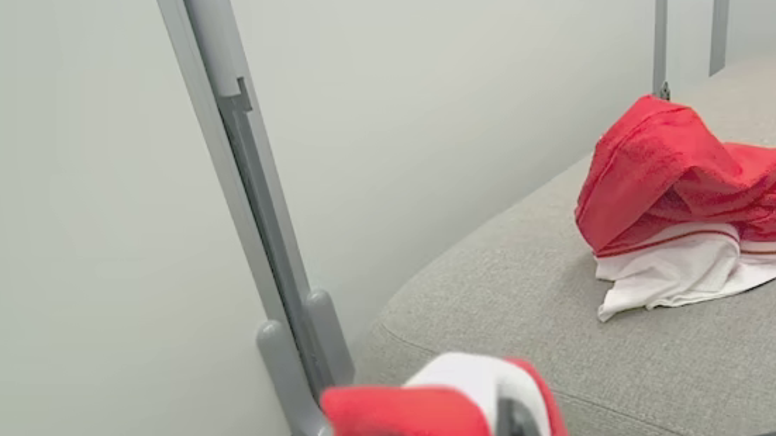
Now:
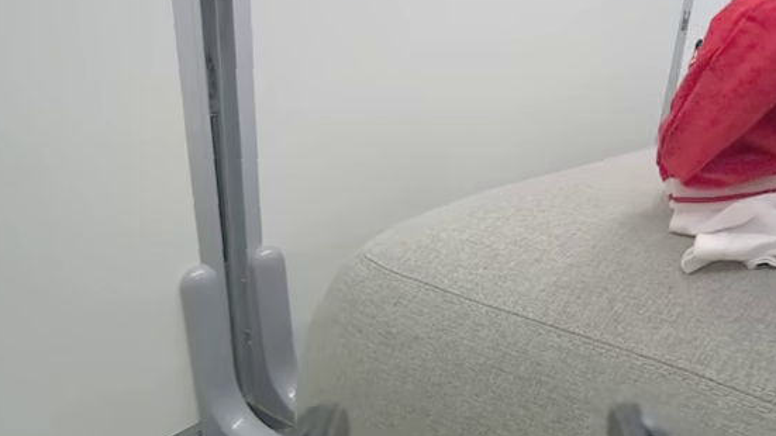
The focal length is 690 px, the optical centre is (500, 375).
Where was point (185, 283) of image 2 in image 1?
[259, 338]
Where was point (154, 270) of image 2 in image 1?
[230, 335]
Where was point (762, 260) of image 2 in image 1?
[657, 303]
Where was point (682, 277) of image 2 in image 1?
[599, 326]
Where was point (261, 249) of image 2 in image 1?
[311, 294]
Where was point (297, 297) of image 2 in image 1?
[346, 322]
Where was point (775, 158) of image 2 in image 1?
[663, 220]
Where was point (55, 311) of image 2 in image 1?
[174, 385]
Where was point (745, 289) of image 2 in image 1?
[642, 331]
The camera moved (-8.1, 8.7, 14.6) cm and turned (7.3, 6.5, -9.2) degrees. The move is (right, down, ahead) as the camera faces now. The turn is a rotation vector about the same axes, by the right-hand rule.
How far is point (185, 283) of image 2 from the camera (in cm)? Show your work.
Same point in image 1: (259, 338)
Lens distortion: small
With the camera's turn undone = (259, 338) rotated by (-7.3, -6.5, 9.2) degrees = (171, 380)
Shift in y = 380 − 283 = 97 px
Pixels from centre = 380 − 375 = 5 px
Depth = (focal length × move down − pixels from centre × move ahead) / shift = (690 × 8.7 − 5 × 14.6) / 97 = (6003 − 73) / 97 = 5930 / 97 = 61.1 cm
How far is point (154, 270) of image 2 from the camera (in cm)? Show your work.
Same point in image 1: (230, 335)
Lens distortion: small
With the camera's turn undone = (230, 335) rotated by (-7.3, -6.5, 9.2) degrees = (140, 372)
Shift in y = 372 − 270 = 102 px
Pixels from centre = 372 − 375 = -3 px
Depth = (focal length × move down − pixels from centre × move ahead) / shift = (690 × 8.7 − (-3) × 14.6) / 102 = (6003 − (-43.8)) / 102 = 6046.8 / 102 = 59.3 cm
